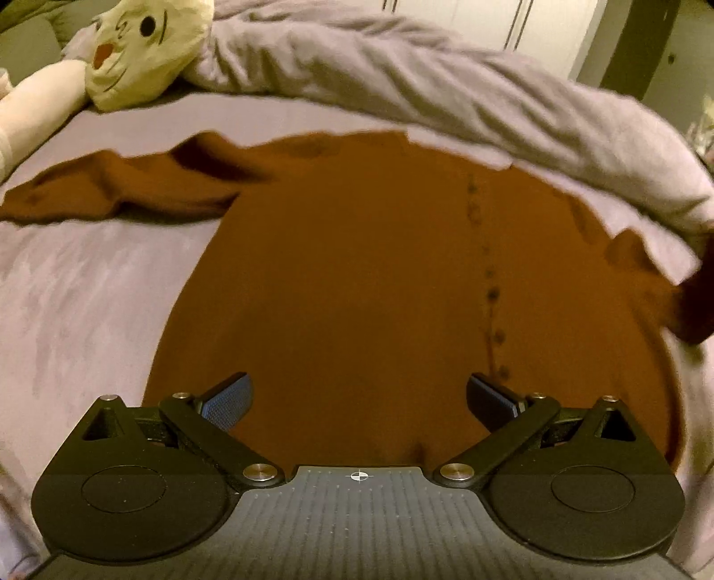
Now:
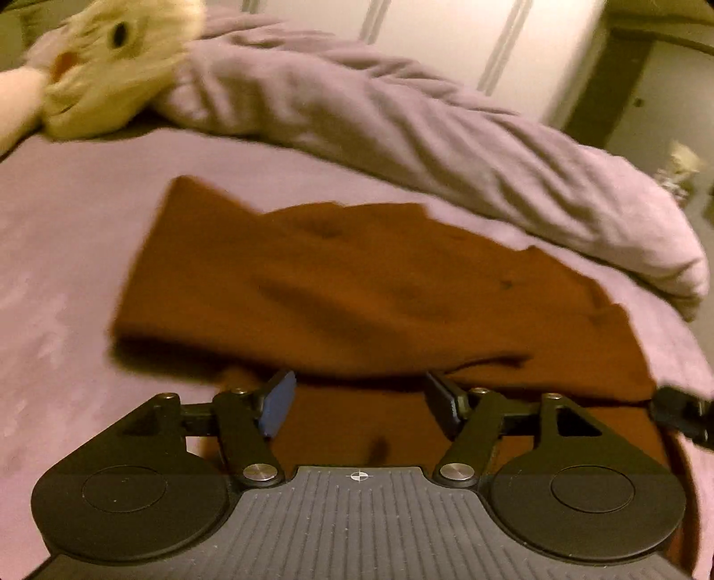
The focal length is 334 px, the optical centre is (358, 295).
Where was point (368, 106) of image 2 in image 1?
[359, 58]
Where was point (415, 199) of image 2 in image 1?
[399, 127]
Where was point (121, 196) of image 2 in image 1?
[160, 142]
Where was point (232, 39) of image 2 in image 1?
[247, 17]
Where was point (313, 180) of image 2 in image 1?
[313, 120]
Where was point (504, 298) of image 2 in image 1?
[463, 197]
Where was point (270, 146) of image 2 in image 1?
[281, 98]
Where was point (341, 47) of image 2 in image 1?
[342, 13]
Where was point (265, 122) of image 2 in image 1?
[274, 80]
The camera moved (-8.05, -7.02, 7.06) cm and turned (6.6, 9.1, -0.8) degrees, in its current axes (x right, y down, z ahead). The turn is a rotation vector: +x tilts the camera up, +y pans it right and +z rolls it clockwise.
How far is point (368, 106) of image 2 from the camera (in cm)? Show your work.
In image 1: (359, 58)
Lens distortion: too large to triangulate
Estimated depth ≈ 39.7 cm
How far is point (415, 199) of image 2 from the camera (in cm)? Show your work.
In image 1: (399, 127)
Lens distortion: too large to triangulate
Estimated depth ≈ 42.0 cm
